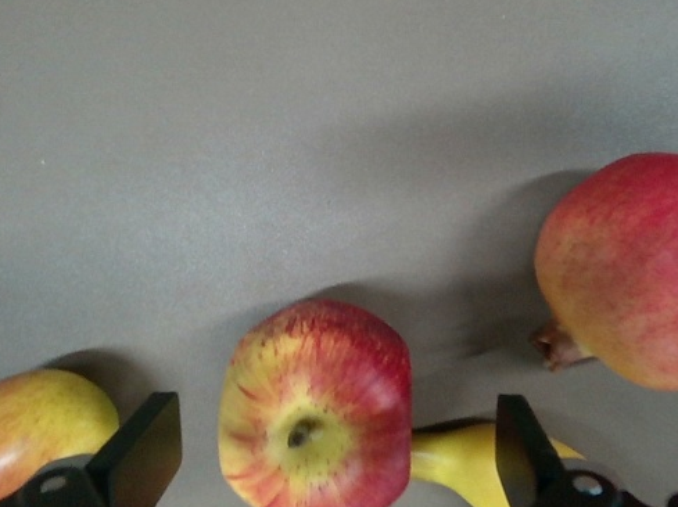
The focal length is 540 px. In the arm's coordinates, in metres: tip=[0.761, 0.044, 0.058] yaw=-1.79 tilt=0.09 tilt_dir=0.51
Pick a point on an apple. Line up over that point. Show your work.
Apple: pixel (314, 437)
Where the gripper would land: (338, 423)
Error right in the image ≈ -0.007 m
Error up in the image ≈ -0.005 m
Image right, in the arm's axes = (cos(yaw), sin(yaw)) = (cos(-1.79), sin(-1.79)) = (-0.217, -0.976)
Image up, in the arm's axes = (-sin(yaw), cos(yaw)) = (0.976, -0.217)
Move = error right × image right + error up × image up = -0.007 × (-0.217, -0.976) + (-0.005) × (0.976, -0.217) = (-0.003, 0.008) m
Target = tip + move = (0.761, 0.044) + (-0.003, 0.008) = (0.758, 0.052) m
Distance to move = √((-0.003)² + 0.008²) = 0.009 m
Lined up before moving (within 0.02 m)? 0.009 < 0.02, so yes
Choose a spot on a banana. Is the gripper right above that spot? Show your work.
Banana: pixel (452, 453)
Where the gripper would land: (338, 423)
Error right in the image ≈ 0.038 m
Error up in the image ≈ -0.028 m
Image right, in the arm's axes = (cos(yaw), sin(yaw)) = (cos(-1.79), sin(-1.79)) = (-0.217, -0.976)
Image up, in the arm's axes = (-sin(yaw), cos(yaw)) = (0.976, -0.217)
Move = error right × image right + error up × image up = 0.038 × (-0.217, -0.976) + (-0.028) × (0.976, -0.217) = (-0.036, -0.031) m
Target = tip + move = (0.761, 0.044) + (-0.036, -0.031) = (0.725, 0.013) m
Distance to move = √((-0.036)² + (-0.031)²) = 0.048 m
Lined up (within 0.02 m)? 0.048 ≥ 0.02, so no
